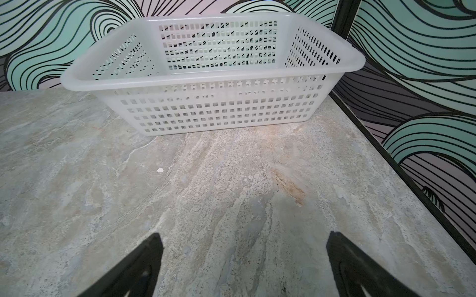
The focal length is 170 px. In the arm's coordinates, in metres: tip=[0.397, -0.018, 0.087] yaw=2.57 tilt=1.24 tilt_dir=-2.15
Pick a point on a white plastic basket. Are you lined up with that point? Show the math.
White plastic basket: pixel (213, 77)
Where the gripper would land, going straight down: (240, 273)
Offset right in the image ~ -0.032 m
Offset up in the image ~ 0.141 m
Image right, in the arm's axes = (cos(yaw), sin(yaw)) = (cos(2.57), sin(2.57)) = (-0.841, 0.541)
Image up, in the arm's axes = (-sin(yaw), cos(yaw)) = (-0.541, -0.841)
Move = offset right * image right + offset up * image up = -0.032 * (-0.841, 0.541) + 0.141 * (-0.541, -0.841) = (-0.049, -0.136) m
Target = tip + move = (0.397, -0.018) + (-0.049, -0.136) = (0.348, -0.154) m
Distance to move = sqrt((-0.049)**2 + (-0.136)**2) = 0.145 m
Lined up (within 0.02 m)? 0.145 >= 0.02, so no
